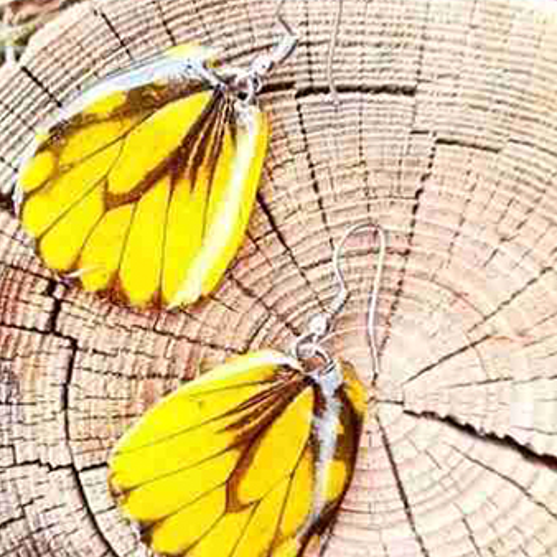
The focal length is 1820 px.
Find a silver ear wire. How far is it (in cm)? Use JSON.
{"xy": [340, 300], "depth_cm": 24.9}
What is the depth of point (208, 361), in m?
0.250
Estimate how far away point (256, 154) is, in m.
0.244
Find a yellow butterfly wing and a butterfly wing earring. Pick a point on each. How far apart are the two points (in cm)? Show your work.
Yellow butterfly wing: pixel (147, 182), depth ~ 24.6 cm
Butterfly wing earring: pixel (248, 454), depth ~ 24.7 cm
Gap across the image ~ 3.9 cm
Depth gap = 24.7 - 24.6 = 0.1 cm
Distance = sqrt(gap across the image**2 + depth gap**2) = sqrt(3.9**2 + 0.1**2) = 3.9 cm
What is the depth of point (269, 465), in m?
0.248
